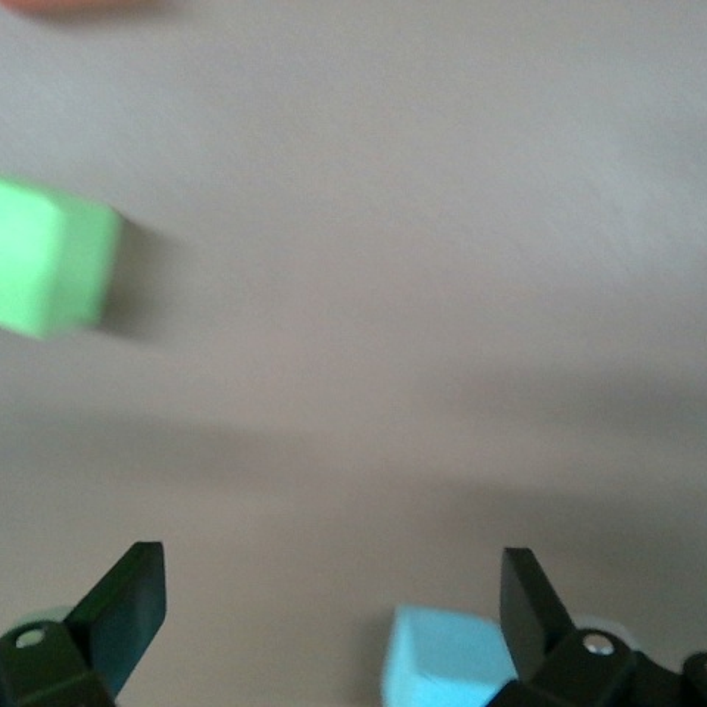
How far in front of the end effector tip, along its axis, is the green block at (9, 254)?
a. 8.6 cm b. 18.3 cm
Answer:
a
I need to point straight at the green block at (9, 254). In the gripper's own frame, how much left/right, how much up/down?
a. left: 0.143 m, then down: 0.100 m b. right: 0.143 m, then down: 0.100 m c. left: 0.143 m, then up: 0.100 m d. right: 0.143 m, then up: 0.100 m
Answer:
c
